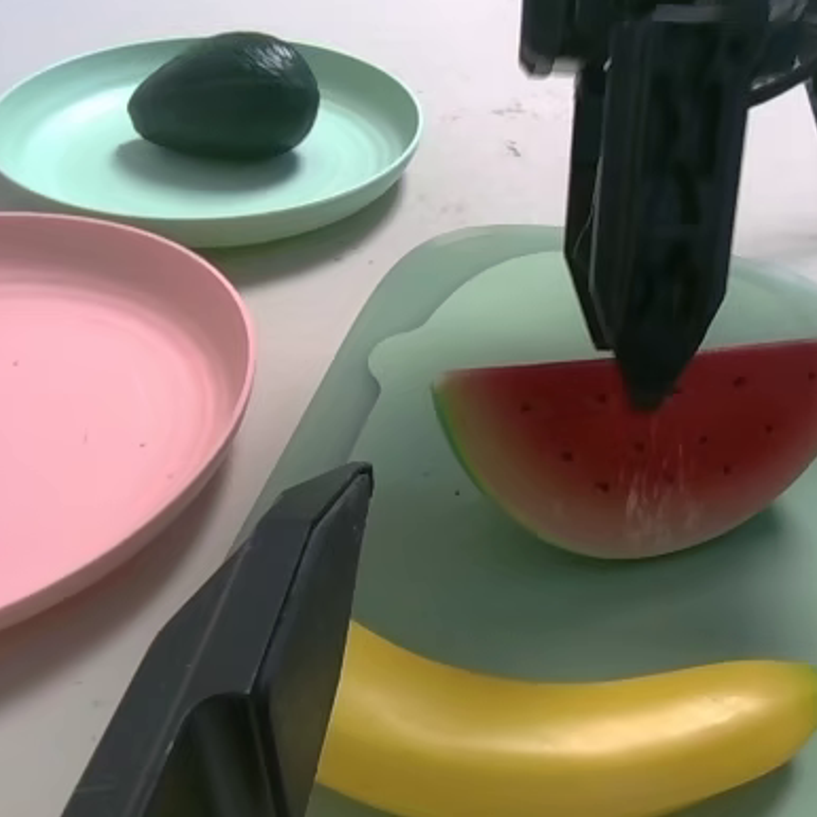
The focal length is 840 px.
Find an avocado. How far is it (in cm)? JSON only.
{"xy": [238, 96], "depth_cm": 36.1}
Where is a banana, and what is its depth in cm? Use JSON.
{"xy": [441, 746], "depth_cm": 16.9}
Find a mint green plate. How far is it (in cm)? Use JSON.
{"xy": [60, 138], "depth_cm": 38.5}
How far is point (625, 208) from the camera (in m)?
0.17
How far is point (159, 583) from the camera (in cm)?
22.9
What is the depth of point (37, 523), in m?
0.24
